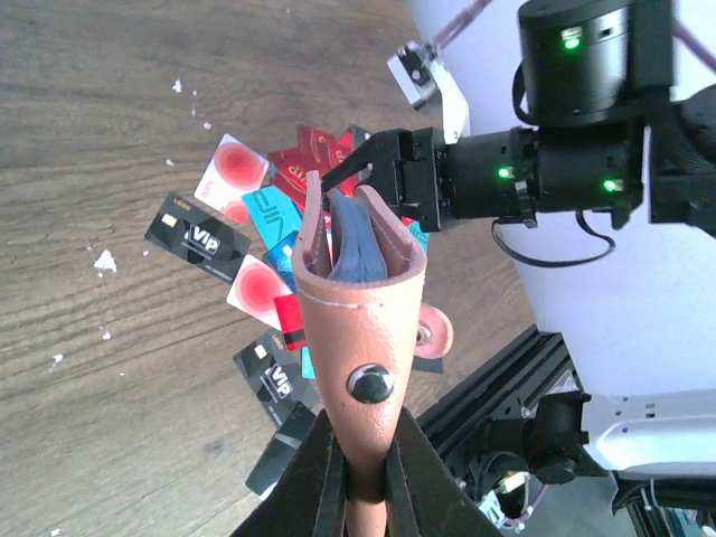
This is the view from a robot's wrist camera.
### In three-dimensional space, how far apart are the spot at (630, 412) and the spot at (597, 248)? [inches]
14.4 in

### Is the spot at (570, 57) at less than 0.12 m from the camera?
no

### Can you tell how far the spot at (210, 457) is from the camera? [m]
0.349 m

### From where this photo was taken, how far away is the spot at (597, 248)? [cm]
71.7 cm

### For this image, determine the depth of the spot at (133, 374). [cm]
32.9 cm

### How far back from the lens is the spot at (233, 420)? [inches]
14.5 in

